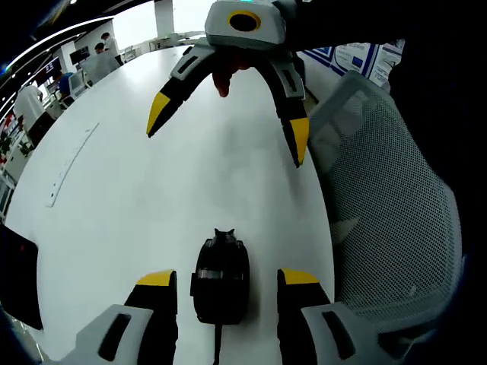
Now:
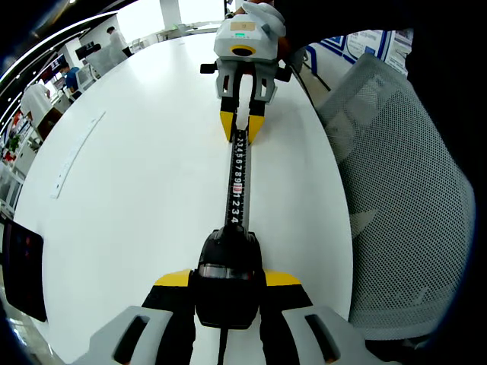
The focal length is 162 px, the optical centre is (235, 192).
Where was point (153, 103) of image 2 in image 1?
[146, 114]
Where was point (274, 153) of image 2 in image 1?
[260, 167]
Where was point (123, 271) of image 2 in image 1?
[121, 277]
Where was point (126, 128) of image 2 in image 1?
[121, 139]
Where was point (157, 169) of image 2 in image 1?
[151, 180]
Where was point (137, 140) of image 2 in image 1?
[131, 151]
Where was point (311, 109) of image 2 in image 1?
hidden
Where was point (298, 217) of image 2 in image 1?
[282, 226]
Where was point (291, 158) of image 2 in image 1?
[276, 171]
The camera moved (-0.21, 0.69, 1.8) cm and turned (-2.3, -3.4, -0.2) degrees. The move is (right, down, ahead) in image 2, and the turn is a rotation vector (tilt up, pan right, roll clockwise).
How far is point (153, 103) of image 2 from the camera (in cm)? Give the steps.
Same point in image 1: (146, 114)
Lens distortion: too large to triangulate
Depth: about 31.7 cm
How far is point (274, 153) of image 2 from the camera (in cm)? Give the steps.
Same point in image 1: (260, 167)
Lens distortion: small
Corrected for the turn = (260, 167) rotated by (2.3, 3.4, 0.2) degrees = (270, 160)
Shift in y = 160 - 153 = 7 px, too small to triangulate
Depth: about 23.3 cm
